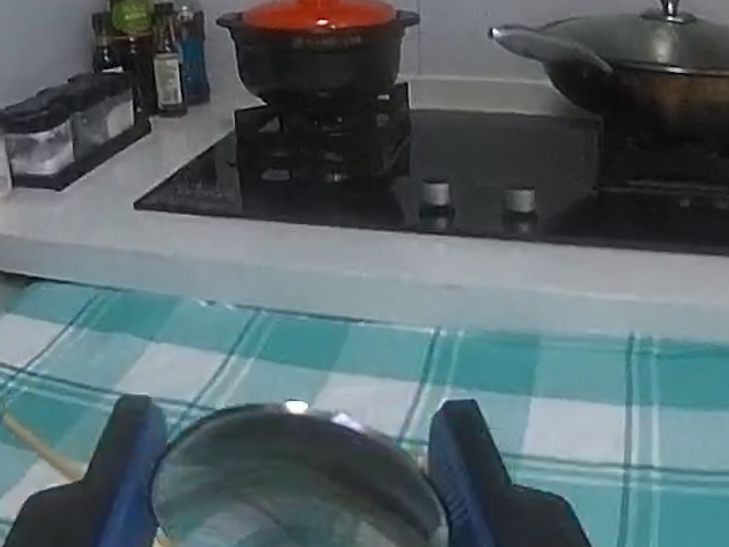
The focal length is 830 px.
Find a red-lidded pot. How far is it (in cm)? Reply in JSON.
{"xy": [319, 46], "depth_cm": 92.2}
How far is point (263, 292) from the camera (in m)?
0.774
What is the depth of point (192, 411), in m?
0.640
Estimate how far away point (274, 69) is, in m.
0.960
